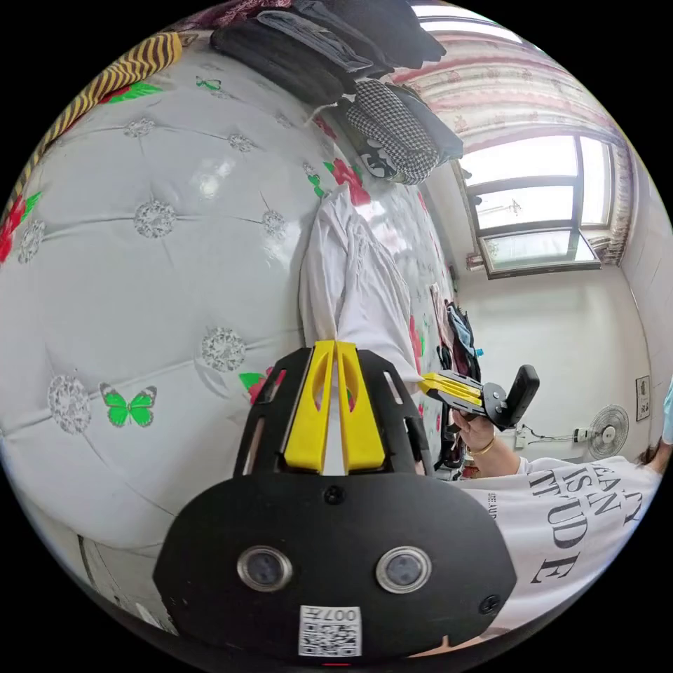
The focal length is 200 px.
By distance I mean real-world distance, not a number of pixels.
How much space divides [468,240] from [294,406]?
232.3 cm

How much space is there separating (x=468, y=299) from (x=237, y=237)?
249.7cm

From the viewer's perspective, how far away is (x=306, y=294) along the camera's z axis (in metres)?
0.191

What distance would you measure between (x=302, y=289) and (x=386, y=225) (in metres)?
0.365

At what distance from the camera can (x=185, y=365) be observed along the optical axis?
4.14 inches

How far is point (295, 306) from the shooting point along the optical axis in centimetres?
18.7

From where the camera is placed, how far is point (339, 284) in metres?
0.234

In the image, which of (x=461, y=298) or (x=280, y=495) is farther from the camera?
(x=461, y=298)

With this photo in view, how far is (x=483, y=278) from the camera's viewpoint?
191.0 cm

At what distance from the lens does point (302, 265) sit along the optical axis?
19.7 cm

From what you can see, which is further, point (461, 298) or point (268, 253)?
point (461, 298)

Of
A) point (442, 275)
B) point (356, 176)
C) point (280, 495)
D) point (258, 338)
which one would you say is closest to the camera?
point (280, 495)

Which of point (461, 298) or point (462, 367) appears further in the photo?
point (461, 298)

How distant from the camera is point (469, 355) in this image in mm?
896

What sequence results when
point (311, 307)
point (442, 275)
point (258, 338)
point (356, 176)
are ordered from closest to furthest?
1. point (258, 338)
2. point (311, 307)
3. point (356, 176)
4. point (442, 275)

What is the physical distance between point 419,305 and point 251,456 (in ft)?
1.944

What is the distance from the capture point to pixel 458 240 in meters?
1.659

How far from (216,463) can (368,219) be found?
1.421ft

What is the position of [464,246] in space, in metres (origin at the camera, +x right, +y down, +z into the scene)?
(1.337, -1.021, 1.703)

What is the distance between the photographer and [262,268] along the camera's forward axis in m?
0.159

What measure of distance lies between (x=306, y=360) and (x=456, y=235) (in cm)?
221.8

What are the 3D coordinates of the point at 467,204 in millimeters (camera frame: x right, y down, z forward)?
(1153, -1230, 1274)

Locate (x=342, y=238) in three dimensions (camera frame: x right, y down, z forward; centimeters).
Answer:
(0.5, -13.8, 24.2)
